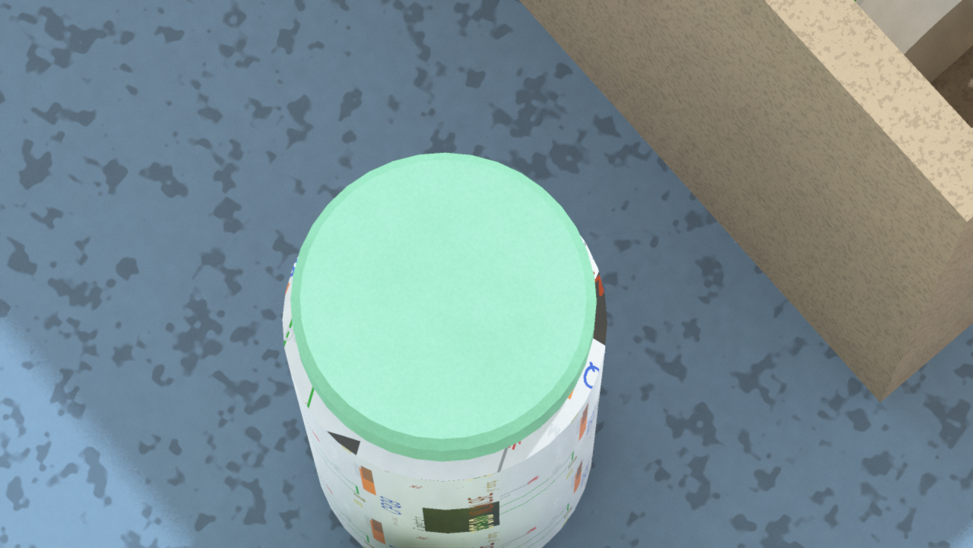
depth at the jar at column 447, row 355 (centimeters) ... 72.5
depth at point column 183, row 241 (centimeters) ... 88.5
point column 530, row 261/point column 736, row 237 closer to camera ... point column 530, row 261
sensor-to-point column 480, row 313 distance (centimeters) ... 72.7
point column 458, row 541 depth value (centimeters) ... 81.0
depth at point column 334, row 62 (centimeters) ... 89.6
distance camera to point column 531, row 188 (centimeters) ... 73.3
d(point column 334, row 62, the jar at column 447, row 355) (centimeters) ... 18.6
